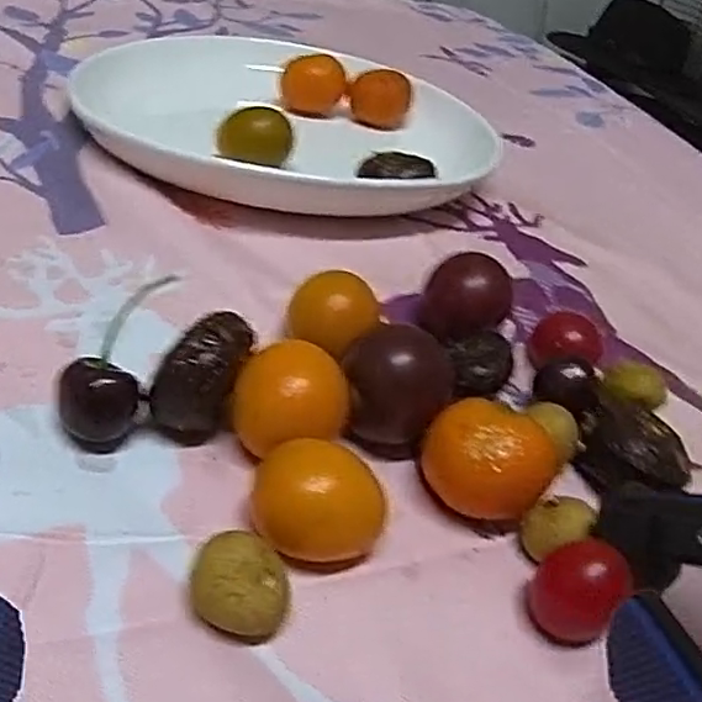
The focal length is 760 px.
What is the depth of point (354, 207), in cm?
34.7
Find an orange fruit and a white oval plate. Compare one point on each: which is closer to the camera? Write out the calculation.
Orange fruit: at (320, 499), depth ≈ 20.1 cm
White oval plate: at (154, 104), depth ≈ 44.0 cm
Depths: 20.1 < 44.0
Closer: orange fruit
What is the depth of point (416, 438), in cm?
24.9
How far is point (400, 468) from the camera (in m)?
0.253
